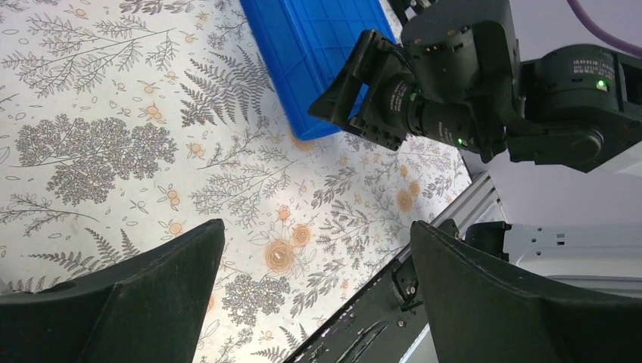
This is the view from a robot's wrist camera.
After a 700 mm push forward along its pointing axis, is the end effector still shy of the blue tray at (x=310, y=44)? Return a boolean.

false

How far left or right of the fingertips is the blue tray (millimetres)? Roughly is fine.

left 13 mm

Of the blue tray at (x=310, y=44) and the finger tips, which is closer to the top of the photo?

the blue tray at (x=310, y=44)

